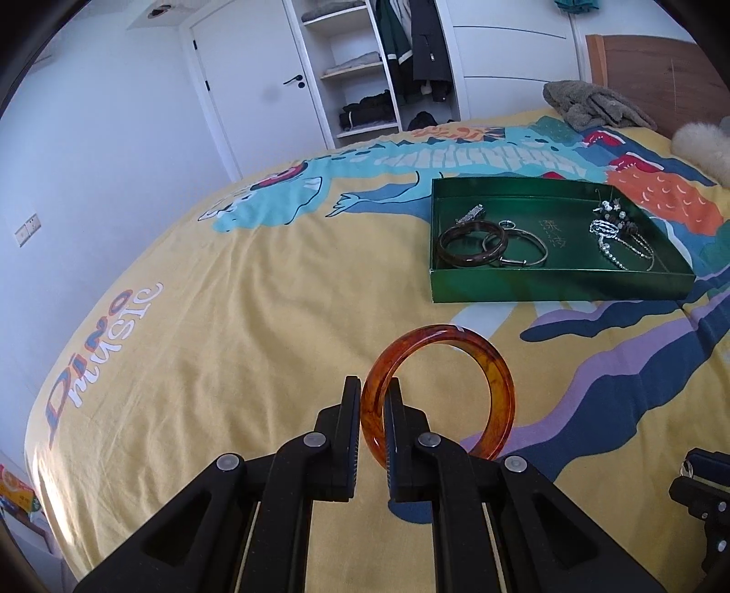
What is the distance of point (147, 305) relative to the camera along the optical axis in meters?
0.375

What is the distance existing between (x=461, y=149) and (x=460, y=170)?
0.155 meters

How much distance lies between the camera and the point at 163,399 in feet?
0.718

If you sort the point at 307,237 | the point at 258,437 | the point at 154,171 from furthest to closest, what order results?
the point at 154,171
the point at 307,237
the point at 258,437

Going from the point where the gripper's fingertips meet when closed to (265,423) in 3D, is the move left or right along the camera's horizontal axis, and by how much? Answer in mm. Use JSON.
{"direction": "left", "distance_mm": 79}

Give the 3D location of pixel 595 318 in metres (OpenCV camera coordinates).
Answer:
(0.187, 0.006, 0.180)

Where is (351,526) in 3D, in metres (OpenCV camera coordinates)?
(-0.012, 0.125, 0.128)

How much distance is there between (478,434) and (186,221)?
94.5cm

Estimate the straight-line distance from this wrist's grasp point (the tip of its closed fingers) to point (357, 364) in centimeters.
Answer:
8.0

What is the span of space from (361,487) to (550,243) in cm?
29.2

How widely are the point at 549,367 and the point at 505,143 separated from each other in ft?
2.047

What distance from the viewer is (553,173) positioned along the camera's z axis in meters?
0.346

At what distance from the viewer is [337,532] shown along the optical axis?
0.416 ft

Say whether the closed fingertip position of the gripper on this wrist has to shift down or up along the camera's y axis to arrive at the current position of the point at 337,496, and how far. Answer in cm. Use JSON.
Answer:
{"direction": "down", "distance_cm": 1.7}

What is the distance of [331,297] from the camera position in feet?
0.882

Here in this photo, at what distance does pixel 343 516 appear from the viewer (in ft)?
0.438

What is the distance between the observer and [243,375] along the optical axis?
0.733ft

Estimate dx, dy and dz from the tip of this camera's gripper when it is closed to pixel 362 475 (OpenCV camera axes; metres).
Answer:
(-0.005, 0.066, 0.020)

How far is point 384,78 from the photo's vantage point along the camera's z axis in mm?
1347

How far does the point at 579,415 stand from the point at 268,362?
241 mm

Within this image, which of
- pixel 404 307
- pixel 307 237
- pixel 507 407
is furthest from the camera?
pixel 307 237

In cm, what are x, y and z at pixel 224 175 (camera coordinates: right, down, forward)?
(-126.4, -116.2, 197.9)

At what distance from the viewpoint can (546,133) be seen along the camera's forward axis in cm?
59.5

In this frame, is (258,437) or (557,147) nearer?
(258,437)

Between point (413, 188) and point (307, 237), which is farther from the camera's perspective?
point (413, 188)

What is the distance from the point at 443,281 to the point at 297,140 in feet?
6.952
